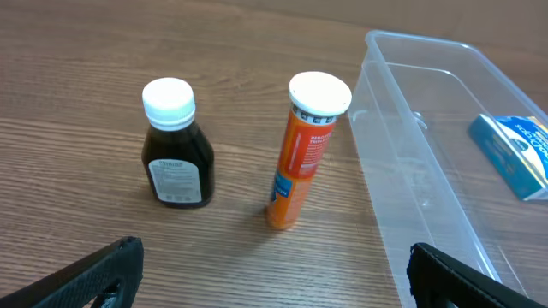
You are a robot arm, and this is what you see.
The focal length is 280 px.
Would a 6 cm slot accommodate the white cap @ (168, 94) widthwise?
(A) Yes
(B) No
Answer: A
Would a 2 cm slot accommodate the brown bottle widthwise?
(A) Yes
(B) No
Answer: B
